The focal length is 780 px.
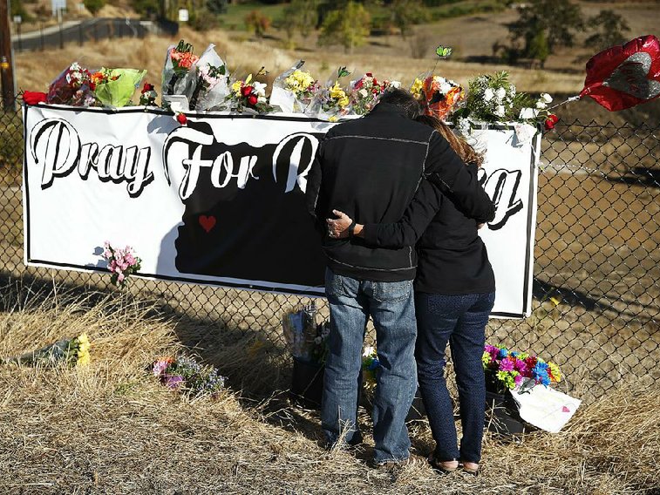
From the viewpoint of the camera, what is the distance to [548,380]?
13.9ft

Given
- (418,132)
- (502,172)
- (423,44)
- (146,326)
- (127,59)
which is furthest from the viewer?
(423,44)

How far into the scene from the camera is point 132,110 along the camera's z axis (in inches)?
199

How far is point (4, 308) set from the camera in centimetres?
590

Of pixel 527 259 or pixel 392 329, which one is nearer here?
pixel 392 329

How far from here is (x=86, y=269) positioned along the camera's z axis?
5237mm

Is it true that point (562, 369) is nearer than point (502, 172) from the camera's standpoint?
No

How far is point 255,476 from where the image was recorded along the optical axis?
12.3 feet

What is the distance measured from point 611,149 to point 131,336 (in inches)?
649

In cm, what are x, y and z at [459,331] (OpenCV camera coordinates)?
(61, 40, 369)

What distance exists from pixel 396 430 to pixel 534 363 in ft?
3.38

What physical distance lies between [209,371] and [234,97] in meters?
1.70

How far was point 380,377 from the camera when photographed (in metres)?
3.74

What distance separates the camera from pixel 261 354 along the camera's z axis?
5.09 meters

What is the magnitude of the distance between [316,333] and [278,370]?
1.76ft

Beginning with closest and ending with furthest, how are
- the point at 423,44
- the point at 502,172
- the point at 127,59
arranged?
1. the point at 502,172
2. the point at 127,59
3. the point at 423,44

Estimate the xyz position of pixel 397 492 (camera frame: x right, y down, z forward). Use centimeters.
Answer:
(31, 115, 362)

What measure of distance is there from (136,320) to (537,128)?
2876 millimetres

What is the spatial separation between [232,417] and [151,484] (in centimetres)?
75

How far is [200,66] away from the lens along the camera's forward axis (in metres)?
4.81

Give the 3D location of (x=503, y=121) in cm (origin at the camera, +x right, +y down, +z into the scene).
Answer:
(98, -71, 438)

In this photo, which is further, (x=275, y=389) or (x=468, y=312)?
(x=275, y=389)

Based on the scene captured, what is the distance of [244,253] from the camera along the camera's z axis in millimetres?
4961
